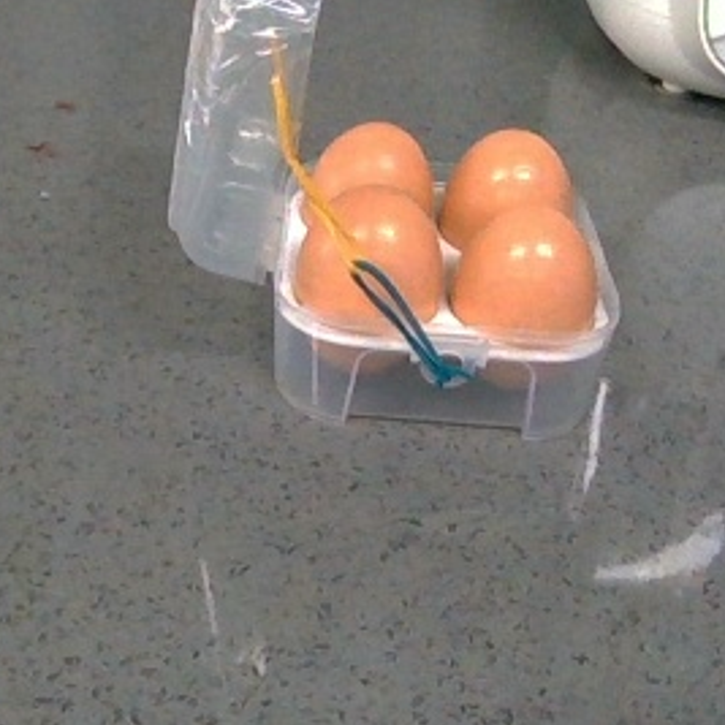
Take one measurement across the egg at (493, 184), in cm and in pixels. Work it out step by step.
Actual size ≈ 3.8 cm
Opposite edges: (443, 201), (562, 163)
Apparent size = √((562 - 443)² + (201 - 163)²) = 125 px
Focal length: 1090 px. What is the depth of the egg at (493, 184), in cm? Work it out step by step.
Depth = focal length × actual size / apparent size = 1090 × 3.8 / 125 = 33.1 cm
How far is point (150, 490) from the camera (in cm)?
28.6
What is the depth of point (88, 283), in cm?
37.0
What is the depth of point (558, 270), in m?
0.29
